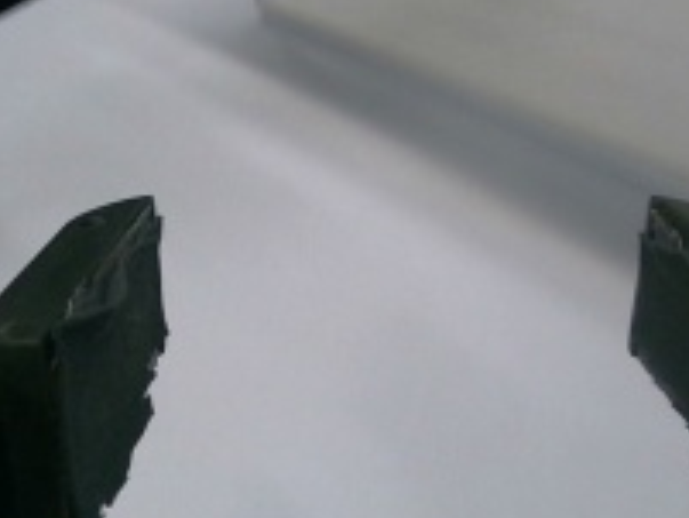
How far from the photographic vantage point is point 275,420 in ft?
0.863

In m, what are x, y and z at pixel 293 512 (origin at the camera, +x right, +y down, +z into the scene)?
(-0.016, 0.079, 0.241)

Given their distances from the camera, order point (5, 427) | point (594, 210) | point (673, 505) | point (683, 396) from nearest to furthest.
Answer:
1. point (5, 427)
2. point (683, 396)
3. point (673, 505)
4. point (594, 210)

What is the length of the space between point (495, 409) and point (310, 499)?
0.218ft

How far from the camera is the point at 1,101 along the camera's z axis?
0.429m

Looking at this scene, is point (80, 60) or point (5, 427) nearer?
point (5, 427)

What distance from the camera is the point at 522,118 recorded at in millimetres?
326

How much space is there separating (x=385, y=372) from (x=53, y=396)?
20.6cm

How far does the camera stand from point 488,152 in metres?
0.327

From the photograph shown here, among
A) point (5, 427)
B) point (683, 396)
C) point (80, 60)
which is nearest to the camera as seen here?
point (5, 427)

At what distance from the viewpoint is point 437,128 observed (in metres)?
0.343

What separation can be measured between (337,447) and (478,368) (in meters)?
0.055

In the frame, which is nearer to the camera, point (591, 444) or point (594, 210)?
point (591, 444)

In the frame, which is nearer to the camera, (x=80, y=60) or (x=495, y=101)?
(x=495, y=101)

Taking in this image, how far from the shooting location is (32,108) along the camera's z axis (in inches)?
16.53

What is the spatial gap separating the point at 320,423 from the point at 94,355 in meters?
0.190

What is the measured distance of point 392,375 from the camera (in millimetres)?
266

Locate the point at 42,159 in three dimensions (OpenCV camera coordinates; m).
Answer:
(-0.159, -0.053, 0.387)

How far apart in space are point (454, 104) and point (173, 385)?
0.595 feet

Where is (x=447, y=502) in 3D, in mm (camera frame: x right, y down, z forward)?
(31, 74, 233)

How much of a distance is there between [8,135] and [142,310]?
0.361 m

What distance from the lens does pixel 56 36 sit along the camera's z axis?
0.467 m

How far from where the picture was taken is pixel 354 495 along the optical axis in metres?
0.241
